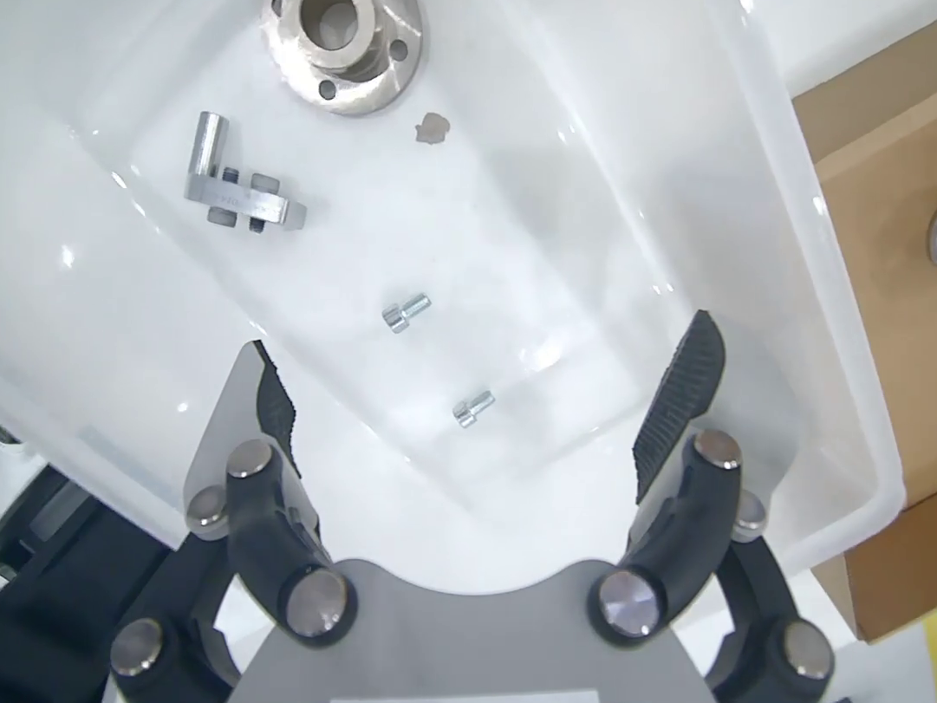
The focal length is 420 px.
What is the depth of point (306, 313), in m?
0.203
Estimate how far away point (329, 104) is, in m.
0.163
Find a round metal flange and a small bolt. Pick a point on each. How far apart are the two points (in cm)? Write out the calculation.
Round metal flange: at (341, 14), depth ≈ 15.3 cm
Small bolt: at (395, 316), depth ≈ 20.6 cm
Gap across the image ≈ 11.8 cm
Depth gap = 20.6 - 15.3 = 5.3 cm
Straight-line distance = √(gap across the image² + depth gap²) = √(11.8² + 5.3²) = 12.9 cm
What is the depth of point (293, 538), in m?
0.068
